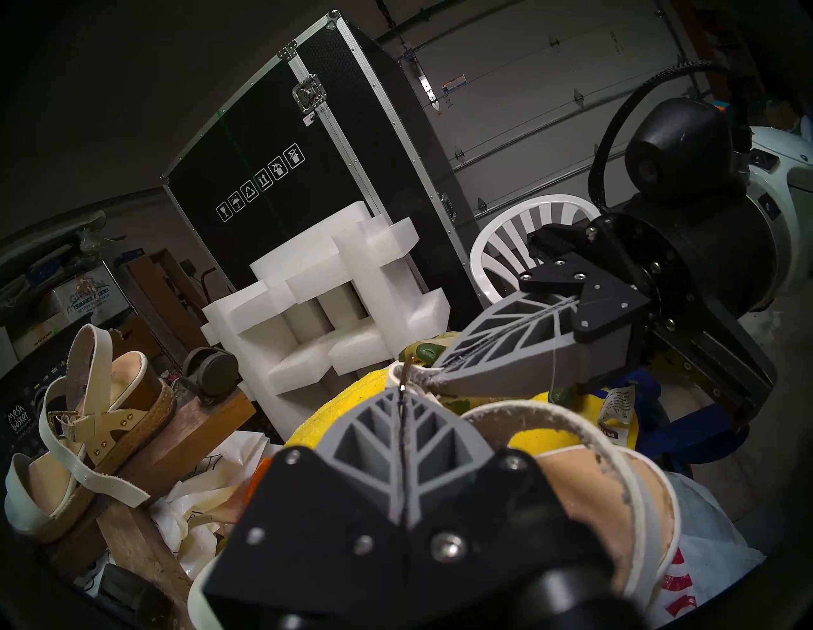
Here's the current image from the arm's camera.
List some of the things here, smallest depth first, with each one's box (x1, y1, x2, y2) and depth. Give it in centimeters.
- blue strap: [636, 404, 731, 458]; 16.4 cm
- yellow object: [286, 368, 639, 456]; 20.5 cm
- white plastic bag: [149, 431, 282, 580]; 25.6 cm
- wooden beam: [45, 389, 255, 581]; 26.3 cm
- white plastic chair: [470, 194, 600, 304]; 108.8 cm

